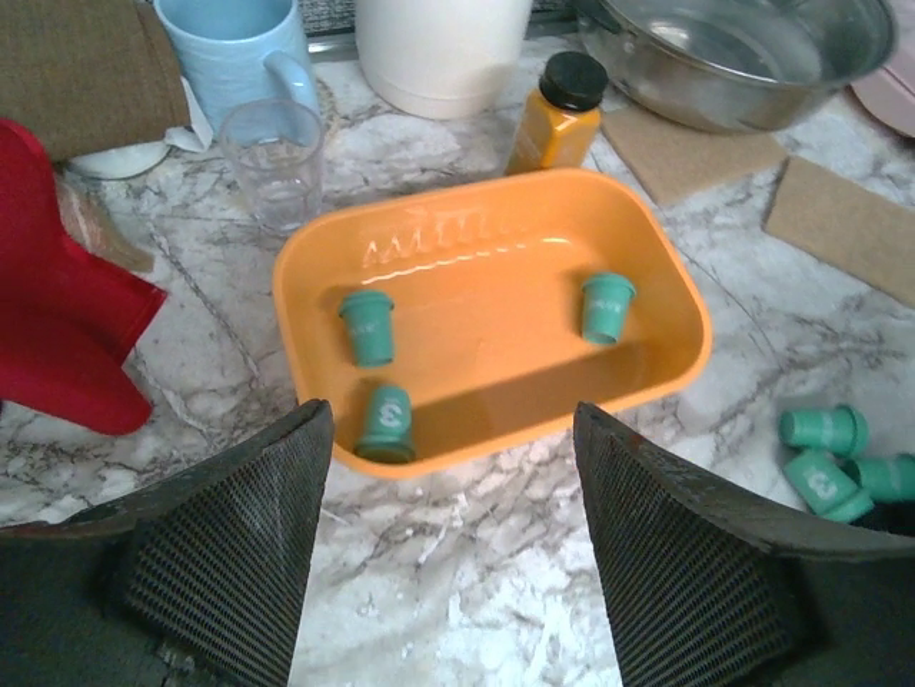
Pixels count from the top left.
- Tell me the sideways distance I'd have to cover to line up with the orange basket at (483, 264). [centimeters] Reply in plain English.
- I need to move sideways to line up with the orange basket at (483, 264), and the move is 2.6 cm to the right.
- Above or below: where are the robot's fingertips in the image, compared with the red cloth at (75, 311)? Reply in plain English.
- The robot's fingertips appear below the red cloth at (75, 311) in the image.
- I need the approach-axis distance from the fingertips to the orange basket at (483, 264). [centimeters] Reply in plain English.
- Looking down the gripper's axis, the fingertips are behind the orange basket at (483, 264) by 22.0 cm.
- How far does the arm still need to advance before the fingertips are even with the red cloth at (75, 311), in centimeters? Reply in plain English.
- Counting only the direction the gripper points, the red cloth at (75, 311) is ahead of the jaw tips by 14.9 cm.
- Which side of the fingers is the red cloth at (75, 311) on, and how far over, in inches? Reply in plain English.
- Compared with the fingertips, the red cloth at (75, 311) sits off to the side by 8.9 in to the left.
